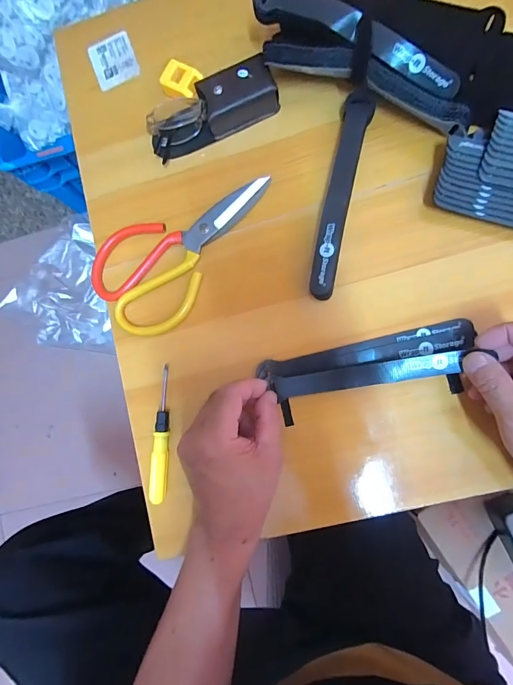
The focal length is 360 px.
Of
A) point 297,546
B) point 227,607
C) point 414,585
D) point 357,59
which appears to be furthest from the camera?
point 297,546

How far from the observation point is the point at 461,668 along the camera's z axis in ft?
1.18

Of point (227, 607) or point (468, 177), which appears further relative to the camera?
point (468, 177)

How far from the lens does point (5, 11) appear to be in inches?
20.72

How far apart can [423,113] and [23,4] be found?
0.61m

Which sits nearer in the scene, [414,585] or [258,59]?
[258,59]

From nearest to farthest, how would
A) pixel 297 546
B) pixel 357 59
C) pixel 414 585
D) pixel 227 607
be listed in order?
pixel 227 607 < pixel 357 59 < pixel 414 585 < pixel 297 546

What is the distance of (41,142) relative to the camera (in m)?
0.66

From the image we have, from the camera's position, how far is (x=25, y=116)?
0.65m

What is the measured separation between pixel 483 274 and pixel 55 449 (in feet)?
3.50

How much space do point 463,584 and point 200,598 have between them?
0.49m

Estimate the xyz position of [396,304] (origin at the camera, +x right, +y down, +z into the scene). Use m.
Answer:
(0.134, -0.036, 0.341)

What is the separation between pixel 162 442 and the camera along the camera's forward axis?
0.34m

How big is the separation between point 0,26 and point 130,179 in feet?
1.39

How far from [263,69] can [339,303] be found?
236mm

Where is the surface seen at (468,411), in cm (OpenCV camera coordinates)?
(19.1, 6.2, 32.2)

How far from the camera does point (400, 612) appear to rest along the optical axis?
1.288 ft

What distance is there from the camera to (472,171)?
318 mm

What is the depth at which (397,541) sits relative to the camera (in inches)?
16.31

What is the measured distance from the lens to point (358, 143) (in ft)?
1.13

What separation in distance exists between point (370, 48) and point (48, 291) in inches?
29.41

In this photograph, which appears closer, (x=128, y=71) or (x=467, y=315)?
(x=467, y=315)

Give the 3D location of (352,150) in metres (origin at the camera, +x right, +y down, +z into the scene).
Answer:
(0.093, -0.186, 0.344)
